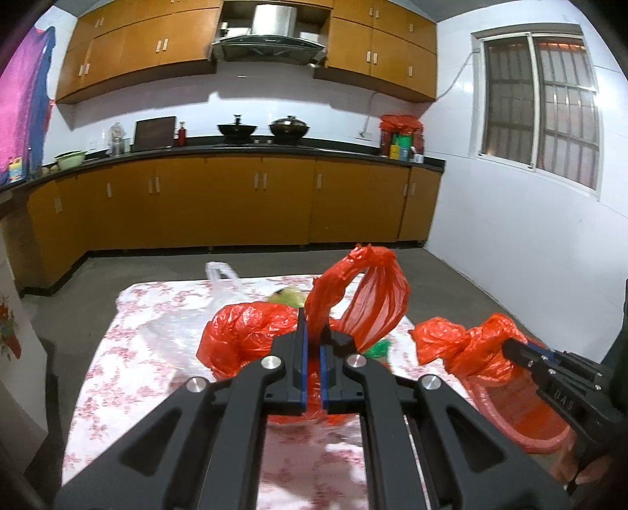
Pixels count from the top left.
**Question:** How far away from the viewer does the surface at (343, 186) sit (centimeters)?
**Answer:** 171 cm

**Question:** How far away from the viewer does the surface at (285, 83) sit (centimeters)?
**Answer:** 172 cm

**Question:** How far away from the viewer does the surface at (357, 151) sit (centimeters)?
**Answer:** 214 cm

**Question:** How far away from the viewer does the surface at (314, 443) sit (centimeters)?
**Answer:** 21 cm

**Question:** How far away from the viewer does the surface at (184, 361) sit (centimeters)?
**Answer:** 21 cm

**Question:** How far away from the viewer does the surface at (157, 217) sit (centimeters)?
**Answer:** 143 cm

